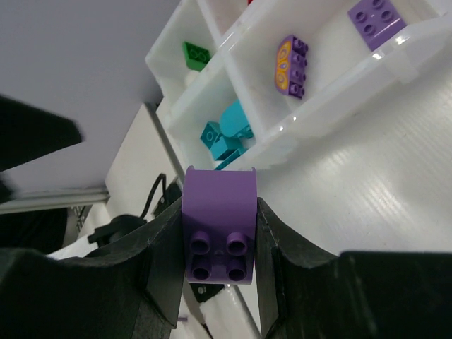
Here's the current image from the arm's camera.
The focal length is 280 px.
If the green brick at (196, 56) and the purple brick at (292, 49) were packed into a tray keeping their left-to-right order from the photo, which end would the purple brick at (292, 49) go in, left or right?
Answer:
right
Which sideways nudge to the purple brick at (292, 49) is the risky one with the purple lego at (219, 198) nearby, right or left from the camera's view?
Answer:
left
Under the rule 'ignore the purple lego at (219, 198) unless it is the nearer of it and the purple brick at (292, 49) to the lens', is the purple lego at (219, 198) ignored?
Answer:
no
